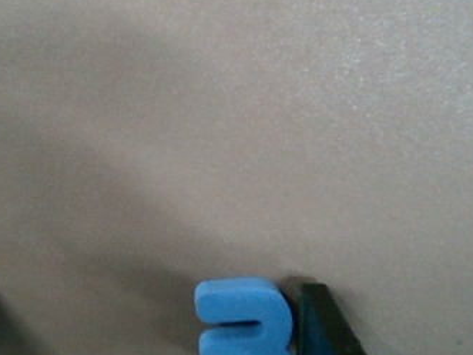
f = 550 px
How far are the pincers' tips from the small blue toy letter, in millimeters? Roughly is fine.

About 40 millimeters

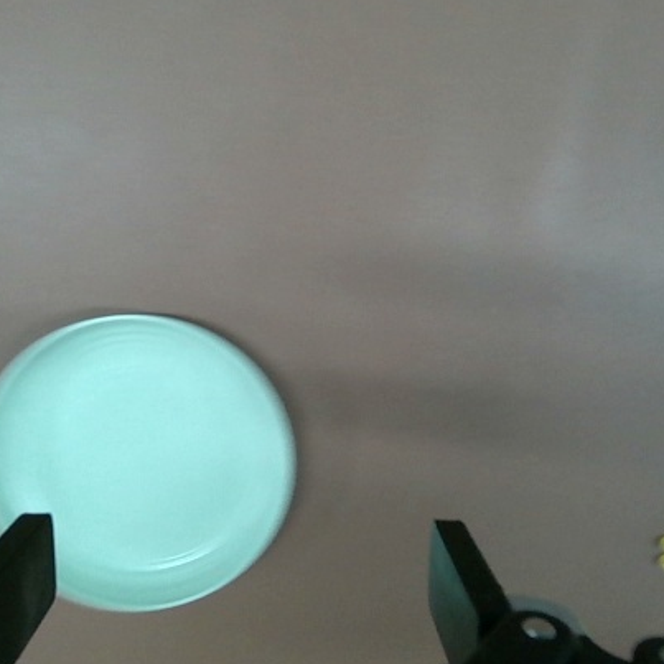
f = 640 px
How far are the pincers' tips from the mint-green plate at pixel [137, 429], in millimeters? Roughly is fine.

About 279 millimeters

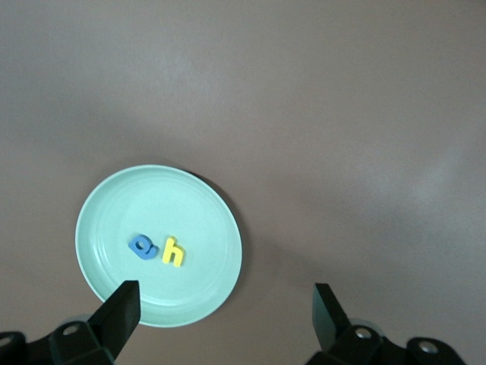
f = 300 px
How far are the pincers' tips from the small blue toy letter, in millimeters? Roughly is fine.

About 237 millimeters

